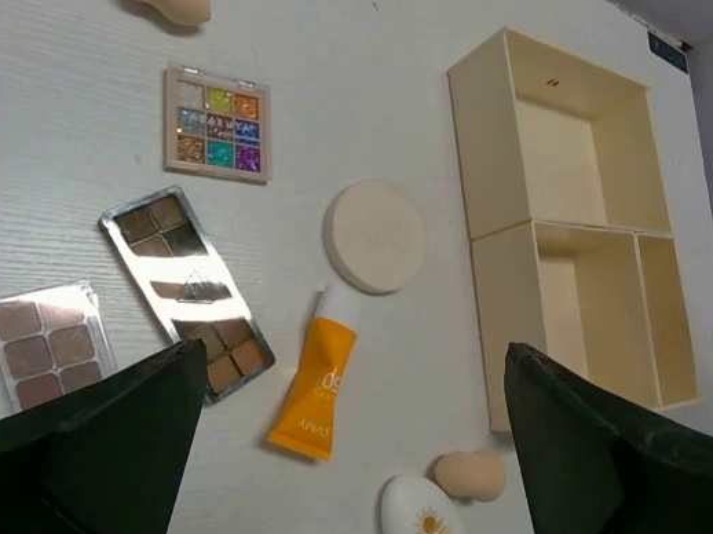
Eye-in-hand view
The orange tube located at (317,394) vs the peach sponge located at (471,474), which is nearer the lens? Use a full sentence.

From the camera's viewpoint, the closer of the orange tube located at (317,394) and the peach sponge located at (471,474) is the orange tube.

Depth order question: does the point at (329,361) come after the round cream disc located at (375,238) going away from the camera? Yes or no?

No.

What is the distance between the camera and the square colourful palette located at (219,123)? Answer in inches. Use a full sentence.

From the lens, the square colourful palette located at (219,123) is about 14.6 in away.

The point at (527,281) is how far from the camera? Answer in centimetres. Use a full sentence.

The camera sees the point at (527,281) at a depth of 42.3 cm.

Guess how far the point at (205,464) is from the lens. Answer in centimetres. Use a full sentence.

From the viewpoint of this photo, the point at (205,464) is 32.3 cm away.

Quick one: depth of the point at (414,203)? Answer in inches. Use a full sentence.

The camera is separated from the point at (414,203) by 18.0 in.

